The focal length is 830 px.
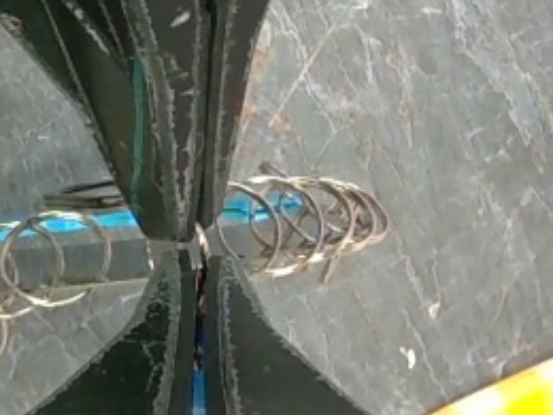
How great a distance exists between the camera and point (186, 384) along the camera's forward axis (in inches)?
3.59

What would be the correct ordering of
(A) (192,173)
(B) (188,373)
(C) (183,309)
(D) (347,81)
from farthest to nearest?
1. (D) (347,81)
2. (A) (192,173)
3. (C) (183,309)
4. (B) (188,373)

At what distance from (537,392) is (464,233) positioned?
0.081 meters

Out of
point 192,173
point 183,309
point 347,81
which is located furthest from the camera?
point 347,81

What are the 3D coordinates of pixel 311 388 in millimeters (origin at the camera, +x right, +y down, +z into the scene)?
(4, 19, 90)

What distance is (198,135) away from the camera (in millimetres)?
133

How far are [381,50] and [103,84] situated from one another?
0.262m

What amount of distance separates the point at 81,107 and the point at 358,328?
23.9cm

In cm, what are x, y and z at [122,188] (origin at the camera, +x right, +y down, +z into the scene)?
(-2.8, -0.3, 14.8)

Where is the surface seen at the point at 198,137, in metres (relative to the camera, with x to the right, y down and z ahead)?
(-0.013, -0.011, 0.133)

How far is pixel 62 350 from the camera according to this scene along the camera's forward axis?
296mm

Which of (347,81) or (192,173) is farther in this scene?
(347,81)

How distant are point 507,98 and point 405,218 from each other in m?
0.092

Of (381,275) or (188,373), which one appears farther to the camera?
(381,275)

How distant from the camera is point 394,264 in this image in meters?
0.377

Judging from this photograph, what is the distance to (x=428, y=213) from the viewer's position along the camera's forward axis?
0.390 meters

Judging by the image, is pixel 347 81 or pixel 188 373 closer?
pixel 188 373

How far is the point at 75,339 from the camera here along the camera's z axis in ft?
0.980

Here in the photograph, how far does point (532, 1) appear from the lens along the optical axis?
0.439 m

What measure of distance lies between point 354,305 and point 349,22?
12.6cm

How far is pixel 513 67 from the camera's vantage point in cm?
42.7

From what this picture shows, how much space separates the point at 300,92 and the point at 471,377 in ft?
0.506

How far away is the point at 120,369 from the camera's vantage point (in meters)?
0.095
